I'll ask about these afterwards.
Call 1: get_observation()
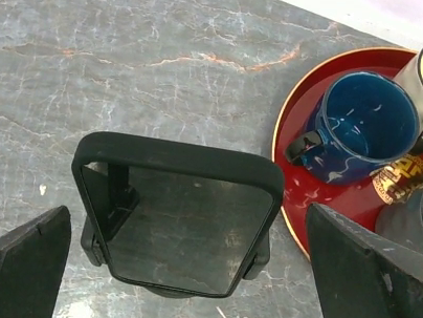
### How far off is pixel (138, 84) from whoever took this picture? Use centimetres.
It's roughly 44.6 cm from the lens.

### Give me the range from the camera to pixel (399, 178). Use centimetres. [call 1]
Roughly 44.7 cm.

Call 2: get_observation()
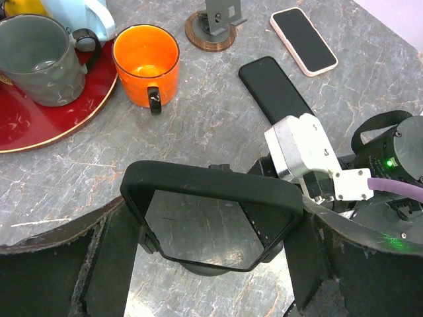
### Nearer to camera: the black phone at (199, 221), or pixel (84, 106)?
the black phone at (199, 221)

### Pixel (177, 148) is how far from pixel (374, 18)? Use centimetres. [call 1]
Best guess: 48.1 cm.

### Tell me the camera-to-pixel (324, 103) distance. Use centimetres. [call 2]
Its depth is about 46.2 cm.

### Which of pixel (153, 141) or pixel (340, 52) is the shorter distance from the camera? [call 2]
It's pixel (153, 141).

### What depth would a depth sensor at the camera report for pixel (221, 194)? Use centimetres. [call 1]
I'd estimate 14.3 cm.

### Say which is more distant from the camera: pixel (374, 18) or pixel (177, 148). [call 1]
Probably pixel (374, 18).

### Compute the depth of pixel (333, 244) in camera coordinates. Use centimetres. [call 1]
Pixel (333, 244) sits about 12.3 cm away.

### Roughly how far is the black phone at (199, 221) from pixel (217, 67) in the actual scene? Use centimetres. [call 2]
Best guess: 38.0 cm.

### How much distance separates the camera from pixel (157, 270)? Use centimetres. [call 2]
I'd estimate 33.2 cm.

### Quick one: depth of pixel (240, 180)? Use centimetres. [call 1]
Pixel (240, 180) sits about 13.3 cm away.

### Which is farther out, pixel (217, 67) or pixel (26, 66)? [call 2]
That's pixel (217, 67).

